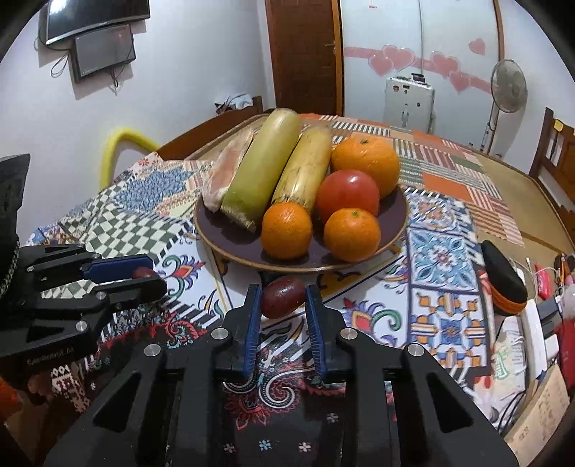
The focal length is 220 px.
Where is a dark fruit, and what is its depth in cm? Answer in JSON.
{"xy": [284, 295], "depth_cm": 11.2}
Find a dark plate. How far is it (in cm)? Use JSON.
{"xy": [236, 244], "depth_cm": 16.4}
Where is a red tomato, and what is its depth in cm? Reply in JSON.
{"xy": [344, 188], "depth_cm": 14.4}
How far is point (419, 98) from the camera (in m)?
1.089
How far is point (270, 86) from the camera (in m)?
2.337
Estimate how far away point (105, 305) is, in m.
0.092
